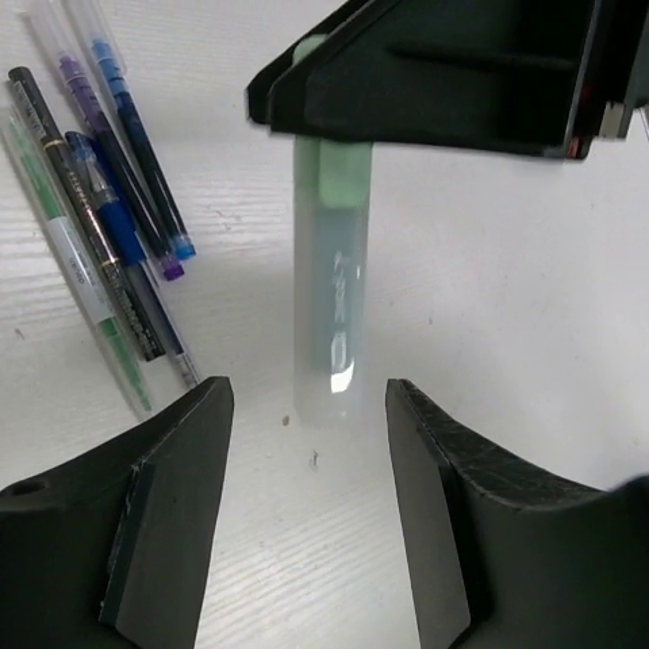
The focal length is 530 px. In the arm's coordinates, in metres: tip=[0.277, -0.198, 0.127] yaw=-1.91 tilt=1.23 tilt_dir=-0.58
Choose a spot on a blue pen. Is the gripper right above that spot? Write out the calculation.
Blue pen: at (91, 26)
Where the gripper would land: (175, 424)
Error right in the image: about -0.059 m
Error up in the image: about 0.187 m
Image right, in the arm's axes = (cos(yaw), sin(yaw)) = (cos(-1.91), sin(-1.91)) = (-0.333, -0.943)
Image up, in the arm's axes = (-sin(yaw), cos(yaw)) = (0.943, -0.333)
Move = error right * image right + error up * image up = -0.059 * (-0.333, -0.943) + 0.187 * (0.943, -0.333) = (0.196, -0.007) m
Goal = tip + move = (0.277, -0.198) + (0.196, -0.007) = (0.473, -0.205) m
Distance to move = sqrt(0.196^2 + (-0.007)^2) = 0.196 m
Lined up (within 0.02 m)? 0.196 >= 0.02, so no
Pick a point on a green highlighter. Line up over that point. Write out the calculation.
Green highlighter: at (331, 169)
Where the gripper would land: (175, 424)
Error right in the image: about -0.004 m
Error up in the image: about 0.059 m
Image right, in the arm's axes = (cos(yaw), sin(yaw)) = (cos(-1.91), sin(-1.91)) = (-0.333, -0.943)
Image up, in the arm's axes = (-sin(yaw), cos(yaw)) = (0.943, -0.333)
Move = error right * image right + error up * image up = -0.004 * (-0.333, -0.943) + 0.059 * (0.943, -0.333) = (0.057, -0.016) m
Goal = tip + move = (0.277, -0.198) + (0.057, -0.016) = (0.334, -0.214) m
Distance to move = sqrt(0.057^2 + (-0.016)^2) = 0.059 m
Already lined up (within 0.02 m)? 0.059 >= 0.02, so no
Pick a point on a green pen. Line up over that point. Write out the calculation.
Green pen: at (68, 246)
Where the gripper would land: (175, 424)
Error right in the image: about -0.055 m
Error up in the image: about 0.073 m
Image right, in the arm's axes = (cos(yaw), sin(yaw)) = (cos(-1.91), sin(-1.91)) = (-0.333, -0.943)
Image up, in the arm's axes = (-sin(yaw), cos(yaw)) = (0.943, -0.333)
Move = error right * image right + error up * image up = -0.055 * (-0.333, -0.943) + 0.073 * (0.943, -0.333) = (0.087, 0.028) m
Goal = tip + move = (0.277, -0.198) + (0.087, 0.028) = (0.364, -0.170) m
Distance to move = sqrt(0.087^2 + 0.028^2) = 0.091 m
Already lined up (within 0.02 m)? 0.091 >= 0.02, so no
